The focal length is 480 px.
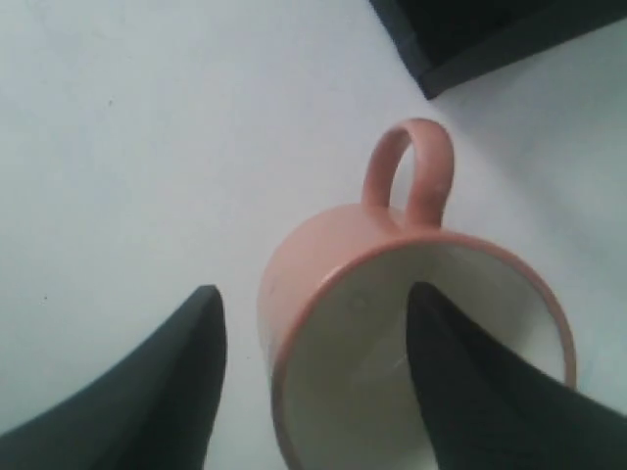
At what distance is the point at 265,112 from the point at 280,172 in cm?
2.7

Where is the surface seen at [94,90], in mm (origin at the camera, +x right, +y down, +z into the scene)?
(-88, -50, 197)

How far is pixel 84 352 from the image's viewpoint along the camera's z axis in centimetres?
19.8

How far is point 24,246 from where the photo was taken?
0.194 m

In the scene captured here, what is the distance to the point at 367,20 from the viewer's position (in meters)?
0.211

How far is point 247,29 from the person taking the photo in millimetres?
204

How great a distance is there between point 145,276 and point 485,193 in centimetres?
15.4

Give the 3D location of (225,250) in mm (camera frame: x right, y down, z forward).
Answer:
(-37, 15, 205)

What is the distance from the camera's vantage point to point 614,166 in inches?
9.11

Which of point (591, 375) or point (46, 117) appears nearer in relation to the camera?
point (46, 117)

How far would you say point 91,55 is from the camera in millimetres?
196

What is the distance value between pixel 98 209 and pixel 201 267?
0.048 m

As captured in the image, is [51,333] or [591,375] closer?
[51,333]

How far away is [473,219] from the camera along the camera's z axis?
222 millimetres

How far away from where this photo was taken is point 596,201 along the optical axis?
0.757 ft

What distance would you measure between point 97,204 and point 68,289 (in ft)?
0.119

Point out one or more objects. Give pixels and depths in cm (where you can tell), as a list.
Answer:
- pink mug (323, 246)
- table (118, 147): 19.9 cm
